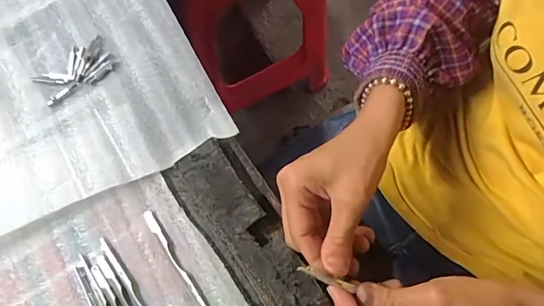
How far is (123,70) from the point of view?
39.5cm

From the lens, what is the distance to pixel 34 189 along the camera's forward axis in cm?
34.9

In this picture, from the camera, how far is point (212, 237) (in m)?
0.350

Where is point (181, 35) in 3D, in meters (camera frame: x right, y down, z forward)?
(-0.085, -0.109, 0.399)

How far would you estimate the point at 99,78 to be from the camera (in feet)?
1.285

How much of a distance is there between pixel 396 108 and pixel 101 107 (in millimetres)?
254

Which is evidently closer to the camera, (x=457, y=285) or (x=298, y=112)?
(x=457, y=285)

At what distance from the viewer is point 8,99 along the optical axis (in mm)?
387

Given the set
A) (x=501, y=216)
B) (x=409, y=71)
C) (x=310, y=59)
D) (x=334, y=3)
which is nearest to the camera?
(x=409, y=71)

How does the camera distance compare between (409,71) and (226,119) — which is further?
(226,119)

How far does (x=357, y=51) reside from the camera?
0.378m

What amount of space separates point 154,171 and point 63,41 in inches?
6.42

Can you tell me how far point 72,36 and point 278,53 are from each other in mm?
747

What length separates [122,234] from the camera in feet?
1.146

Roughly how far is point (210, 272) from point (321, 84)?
31.45 inches

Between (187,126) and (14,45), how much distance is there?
0.626 ft

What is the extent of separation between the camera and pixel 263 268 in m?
0.326

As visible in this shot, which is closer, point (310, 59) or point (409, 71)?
point (409, 71)

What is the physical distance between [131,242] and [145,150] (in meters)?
0.078

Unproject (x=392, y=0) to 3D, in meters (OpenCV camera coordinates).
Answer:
(0.103, -0.131, 0.373)

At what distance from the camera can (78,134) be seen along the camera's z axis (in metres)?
0.373

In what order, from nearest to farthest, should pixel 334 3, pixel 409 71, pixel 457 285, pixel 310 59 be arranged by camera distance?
pixel 457 285 → pixel 409 71 → pixel 310 59 → pixel 334 3

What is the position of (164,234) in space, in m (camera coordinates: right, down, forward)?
(-0.087, 0.066, 0.344)
